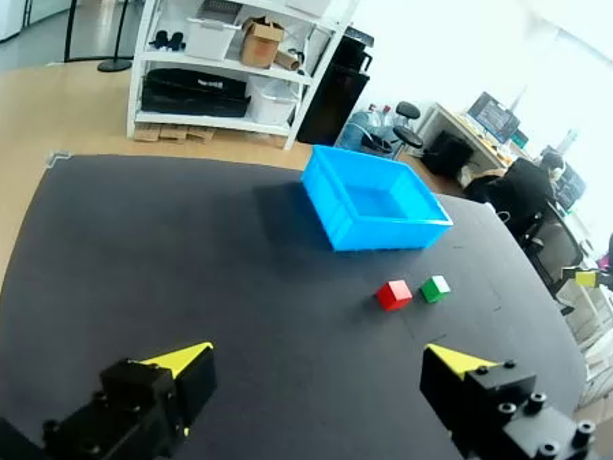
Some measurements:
**Which sits in front relative to the camera, point <452, 235> or point <227, 105>?**
Point <452, 235>.

**Is the camera more than 100 centimetres away from point <423, 11>? True or false?**
True.

**Am I right that point <423, 260> is closer to the camera than point <403, 127>, or not? True or false?**
True.

**am i right that point <504, 101> is further from camera than point <227, 344>
True or false?**
True.

**dist point <423, 260> to point <452, 235>? No need to be exact. Write numbers in words.**
Seventeen centimetres.

